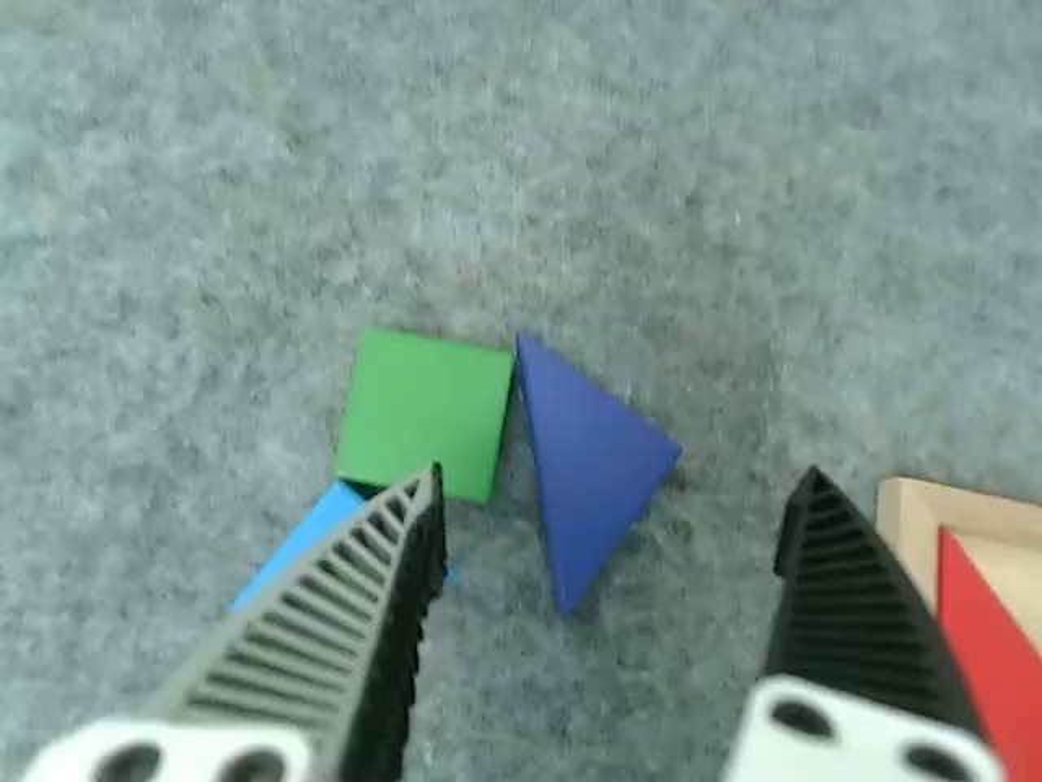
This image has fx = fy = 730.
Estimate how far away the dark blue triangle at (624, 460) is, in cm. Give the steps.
Physical span: about 3.4 cm
Edge pixels: (537, 475), (680, 452)
Apparent span = sqrt((680 - 537)^2 + (475 - 452)^2) = 145 px
Depth = focal length * physical span / apparent span = 730 * 3.4 / 145 = 17.1 cm
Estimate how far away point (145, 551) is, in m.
0.16
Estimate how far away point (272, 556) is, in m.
0.16
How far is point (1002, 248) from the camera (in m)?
0.22
